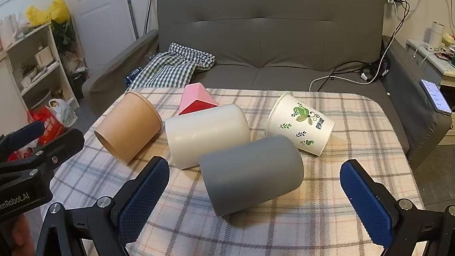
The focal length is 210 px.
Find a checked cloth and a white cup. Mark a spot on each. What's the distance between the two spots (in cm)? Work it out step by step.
Checked cloth: pixel (301, 249), depth ≈ 16.7 cm
White cup: pixel (308, 127), depth ≈ 25.2 cm
Gap in the image plane ≈ 12.1 cm
Depth gap = 25.2 - 16.7 = 8.5 cm
Total distance = √(gap in the image plane² + depth gap²) = √(12.1² + 8.5²) = 14.8 cm
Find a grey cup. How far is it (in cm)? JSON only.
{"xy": [241, 177], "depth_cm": 18.4}
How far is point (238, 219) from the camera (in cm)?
20.3
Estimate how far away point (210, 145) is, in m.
0.24
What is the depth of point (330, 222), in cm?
19.0
